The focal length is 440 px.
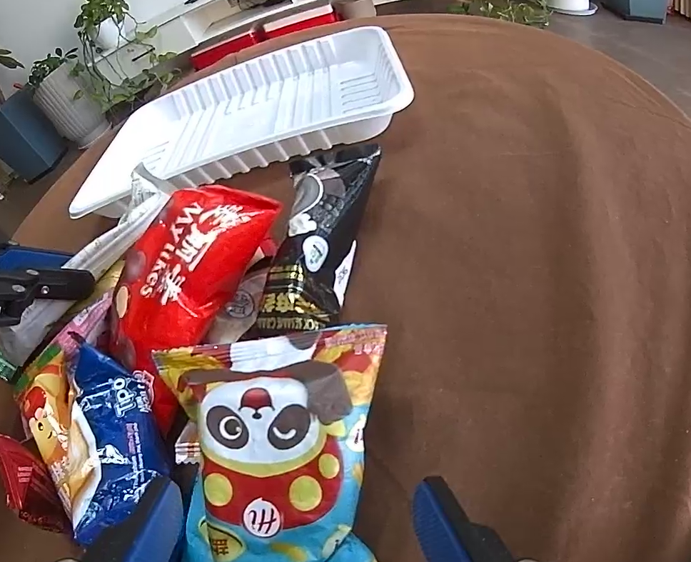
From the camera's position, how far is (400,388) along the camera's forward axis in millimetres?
165

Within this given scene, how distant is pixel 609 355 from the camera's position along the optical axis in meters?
0.148

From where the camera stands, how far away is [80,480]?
0.128 meters

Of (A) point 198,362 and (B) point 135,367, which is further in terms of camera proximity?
(B) point 135,367

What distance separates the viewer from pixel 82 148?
2.029 meters

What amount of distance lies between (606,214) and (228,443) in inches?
8.02

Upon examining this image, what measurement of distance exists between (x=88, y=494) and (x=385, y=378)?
0.122 m

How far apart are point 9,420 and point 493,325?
0.988ft

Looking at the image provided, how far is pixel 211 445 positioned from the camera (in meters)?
0.121

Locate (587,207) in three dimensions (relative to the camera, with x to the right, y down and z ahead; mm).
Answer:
(125, -44, 201)

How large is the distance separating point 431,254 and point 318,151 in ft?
0.432

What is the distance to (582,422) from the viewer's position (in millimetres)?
135

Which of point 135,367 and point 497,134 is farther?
point 497,134

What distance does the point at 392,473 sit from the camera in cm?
14.3

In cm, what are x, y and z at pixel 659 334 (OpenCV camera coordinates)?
(13.1, 1.4, 14.7)

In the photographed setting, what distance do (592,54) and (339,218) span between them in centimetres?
32.0

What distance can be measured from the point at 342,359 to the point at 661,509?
123 millimetres

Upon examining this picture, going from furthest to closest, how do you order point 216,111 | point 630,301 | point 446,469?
point 216,111 → point 630,301 → point 446,469

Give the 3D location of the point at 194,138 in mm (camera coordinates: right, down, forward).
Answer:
(-135, -139, 380)

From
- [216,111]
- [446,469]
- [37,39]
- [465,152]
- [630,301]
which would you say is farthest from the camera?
[37,39]

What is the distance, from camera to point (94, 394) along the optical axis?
15.9 centimetres

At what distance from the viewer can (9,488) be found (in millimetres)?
118

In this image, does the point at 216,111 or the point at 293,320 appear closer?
the point at 293,320
